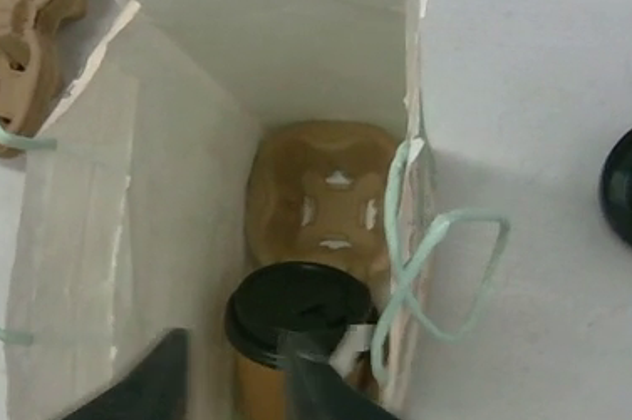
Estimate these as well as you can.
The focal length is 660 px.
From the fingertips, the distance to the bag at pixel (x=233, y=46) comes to 19.0 centimeters.
